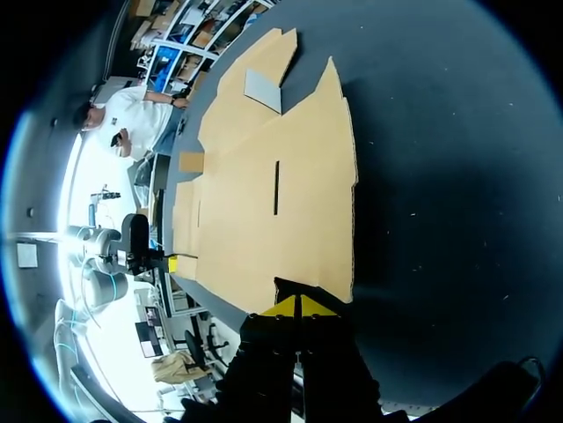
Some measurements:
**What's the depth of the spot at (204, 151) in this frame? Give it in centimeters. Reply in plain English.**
I'd say 28.2 cm.

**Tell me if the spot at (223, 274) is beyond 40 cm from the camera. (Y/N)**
N.

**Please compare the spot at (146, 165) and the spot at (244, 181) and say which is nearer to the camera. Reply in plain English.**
Closer: the spot at (244, 181)

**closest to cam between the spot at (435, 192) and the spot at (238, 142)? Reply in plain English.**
Looks like the spot at (435, 192).

